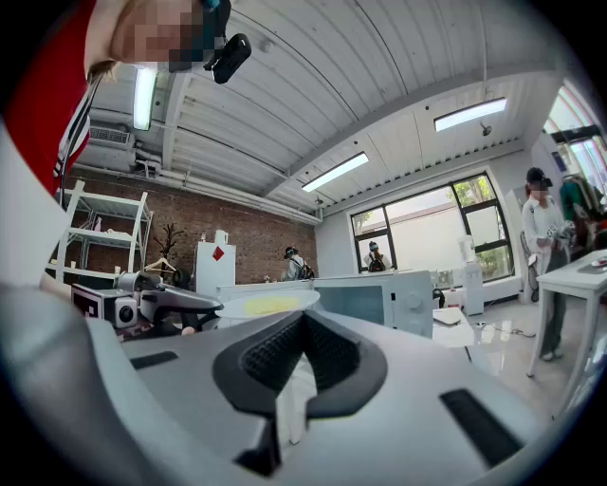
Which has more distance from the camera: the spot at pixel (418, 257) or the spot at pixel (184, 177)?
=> spot at pixel (418, 257)
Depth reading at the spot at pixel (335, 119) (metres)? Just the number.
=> 1.40
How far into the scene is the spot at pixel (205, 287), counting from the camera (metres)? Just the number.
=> 1.51
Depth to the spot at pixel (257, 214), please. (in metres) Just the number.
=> 2.87
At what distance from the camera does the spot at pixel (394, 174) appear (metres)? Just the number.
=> 2.39
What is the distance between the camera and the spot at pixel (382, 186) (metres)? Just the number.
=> 2.71
